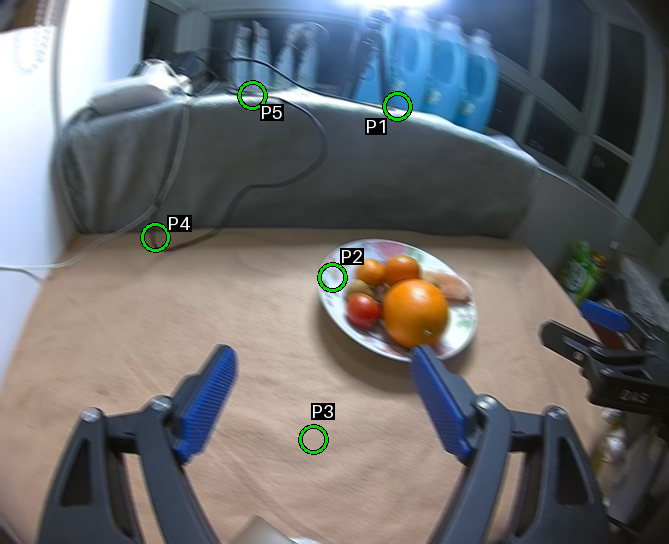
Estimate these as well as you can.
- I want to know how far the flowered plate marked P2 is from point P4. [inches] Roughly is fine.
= 11
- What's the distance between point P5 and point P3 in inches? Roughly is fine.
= 15
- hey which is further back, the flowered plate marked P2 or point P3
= flowered plate marked P2
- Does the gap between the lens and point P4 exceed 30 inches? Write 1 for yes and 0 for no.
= 0
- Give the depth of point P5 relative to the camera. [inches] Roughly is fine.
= 11
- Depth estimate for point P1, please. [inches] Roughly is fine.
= 21
